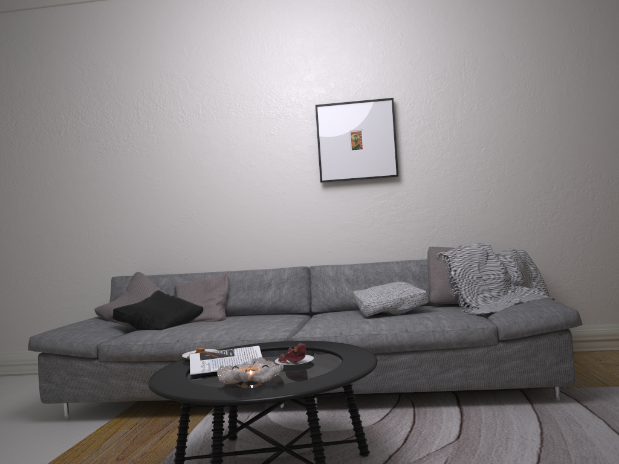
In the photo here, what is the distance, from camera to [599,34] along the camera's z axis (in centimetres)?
379

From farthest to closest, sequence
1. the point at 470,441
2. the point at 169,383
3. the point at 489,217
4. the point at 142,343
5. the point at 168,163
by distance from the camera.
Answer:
the point at 168,163, the point at 489,217, the point at 142,343, the point at 470,441, the point at 169,383

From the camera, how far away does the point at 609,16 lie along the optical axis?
3.78 m

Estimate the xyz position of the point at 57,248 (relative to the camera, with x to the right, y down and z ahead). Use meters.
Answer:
(-2.18, 0.12, 4.27)

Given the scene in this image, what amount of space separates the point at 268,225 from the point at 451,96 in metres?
1.66

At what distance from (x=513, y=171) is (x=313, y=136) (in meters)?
1.49

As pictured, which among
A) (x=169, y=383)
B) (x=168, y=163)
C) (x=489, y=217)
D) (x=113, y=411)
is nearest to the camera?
(x=169, y=383)

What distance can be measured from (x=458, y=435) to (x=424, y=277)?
51.9 inches

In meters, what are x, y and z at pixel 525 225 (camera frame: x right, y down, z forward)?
(1.41, -0.05, 3.87)

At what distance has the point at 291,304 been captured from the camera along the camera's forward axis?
366 cm

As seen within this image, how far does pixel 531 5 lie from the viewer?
12.6 ft

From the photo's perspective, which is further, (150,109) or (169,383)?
(150,109)

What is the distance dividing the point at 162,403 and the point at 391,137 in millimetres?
2359

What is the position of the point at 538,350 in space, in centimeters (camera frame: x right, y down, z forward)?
(107, 60, 275)

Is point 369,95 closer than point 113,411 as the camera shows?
No

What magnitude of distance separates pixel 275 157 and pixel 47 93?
193 centimetres

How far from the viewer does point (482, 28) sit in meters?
3.88

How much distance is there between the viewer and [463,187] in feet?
12.8

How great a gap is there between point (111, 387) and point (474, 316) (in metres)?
2.08

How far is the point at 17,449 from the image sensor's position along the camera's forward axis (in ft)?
8.91

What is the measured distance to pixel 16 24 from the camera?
4286 millimetres

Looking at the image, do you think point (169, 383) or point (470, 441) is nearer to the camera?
point (169, 383)

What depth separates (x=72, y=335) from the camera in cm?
315
